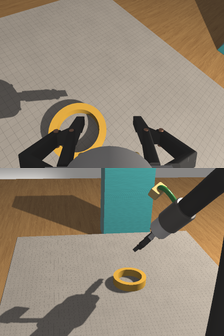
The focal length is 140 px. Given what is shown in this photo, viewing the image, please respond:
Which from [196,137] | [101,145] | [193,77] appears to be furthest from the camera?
[193,77]

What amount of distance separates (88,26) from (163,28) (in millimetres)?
1722

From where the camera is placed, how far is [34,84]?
305 millimetres

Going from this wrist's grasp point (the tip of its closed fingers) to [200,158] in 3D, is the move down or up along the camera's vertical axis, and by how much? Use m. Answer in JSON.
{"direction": "down", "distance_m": 0.111}

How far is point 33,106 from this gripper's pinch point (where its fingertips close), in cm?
19.0

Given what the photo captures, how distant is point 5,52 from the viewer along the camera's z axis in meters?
0.331

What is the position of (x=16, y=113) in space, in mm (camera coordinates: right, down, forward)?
(-187, 58, 270)

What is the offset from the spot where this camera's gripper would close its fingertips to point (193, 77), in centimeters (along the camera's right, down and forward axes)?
(23.8, -6.3, 22.5)

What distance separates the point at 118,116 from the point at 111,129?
0.107 ft

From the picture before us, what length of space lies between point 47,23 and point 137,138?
1.286ft

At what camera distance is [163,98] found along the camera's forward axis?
0.347 m

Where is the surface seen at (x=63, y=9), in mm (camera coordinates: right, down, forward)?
(-155, -239, 445)

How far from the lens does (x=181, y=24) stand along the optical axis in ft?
6.545

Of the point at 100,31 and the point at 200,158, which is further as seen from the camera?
the point at 100,31

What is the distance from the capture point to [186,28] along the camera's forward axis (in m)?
1.971

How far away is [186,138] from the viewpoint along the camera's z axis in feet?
1.007

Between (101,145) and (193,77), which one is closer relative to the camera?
(101,145)

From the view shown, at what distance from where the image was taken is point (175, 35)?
1.834 m

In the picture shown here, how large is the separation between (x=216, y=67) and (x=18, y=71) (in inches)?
79.13

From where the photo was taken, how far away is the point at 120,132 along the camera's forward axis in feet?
0.946

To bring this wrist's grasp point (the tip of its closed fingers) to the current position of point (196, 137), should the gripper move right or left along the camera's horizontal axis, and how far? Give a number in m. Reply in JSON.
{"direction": "right", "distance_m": 0.192}

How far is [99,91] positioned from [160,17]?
2050 millimetres

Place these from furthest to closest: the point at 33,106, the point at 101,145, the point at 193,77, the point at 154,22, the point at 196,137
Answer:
the point at 154,22, the point at 193,77, the point at 196,137, the point at 33,106, the point at 101,145

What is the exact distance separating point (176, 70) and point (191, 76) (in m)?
0.047

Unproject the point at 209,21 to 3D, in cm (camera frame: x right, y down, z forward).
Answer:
(153.1, -98.3, 217.4)

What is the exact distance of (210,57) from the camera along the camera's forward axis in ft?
5.709
